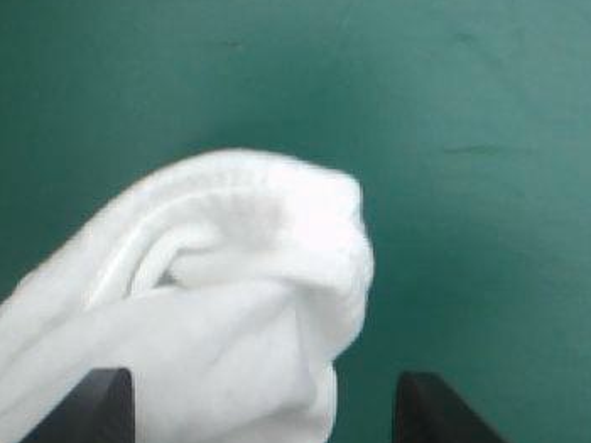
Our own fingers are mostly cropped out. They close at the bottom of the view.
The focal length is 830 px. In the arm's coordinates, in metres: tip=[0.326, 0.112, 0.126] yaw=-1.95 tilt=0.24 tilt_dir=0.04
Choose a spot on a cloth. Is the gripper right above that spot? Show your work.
Cloth: pixel (218, 279)
Spot straight below the gripper: (268, 400)
Error right in the image: about -0.008 m
Error up in the image: about 0.018 m
Image right, in the arm's axes = (cos(yaw), sin(yaw)) = (cos(-1.95), sin(-1.95)) = (-0.370, -0.929)
Image up, in the arm's axes = (-sin(yaw), cos(yaw)) = (0.929, -0.370)
Move = error right * image right + error up * image up = -0.008 * (-0.370, -0.929) + 0.018 * (0.929, -0.370) = (0.020, 0.001) m
Target = tip + move = (0.326, 0.112) + (0.020, 0.001) = (0.346, 0.113) m
Length of the move = sqrt(0.020^2 + 0.001^2) = 0.02002 m
Lined up (within 0.02 m)? 0.02002 >= 0.02, so no
